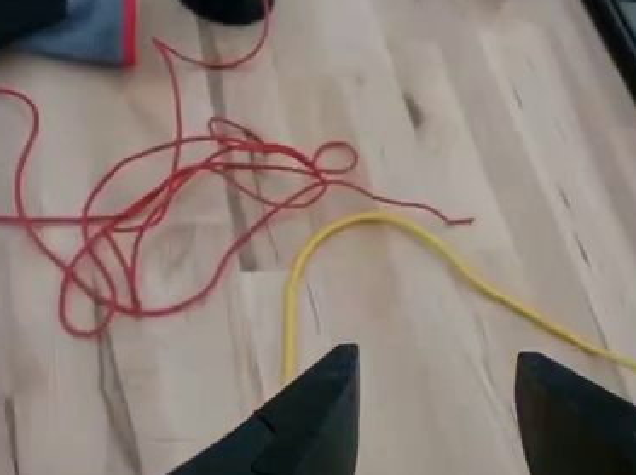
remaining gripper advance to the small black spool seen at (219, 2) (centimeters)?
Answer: 31
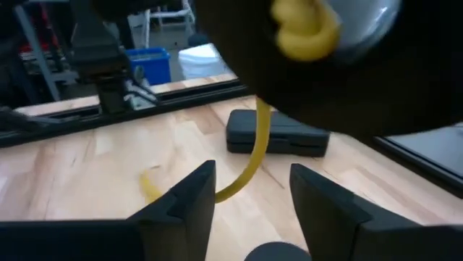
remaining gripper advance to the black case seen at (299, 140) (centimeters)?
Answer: 22
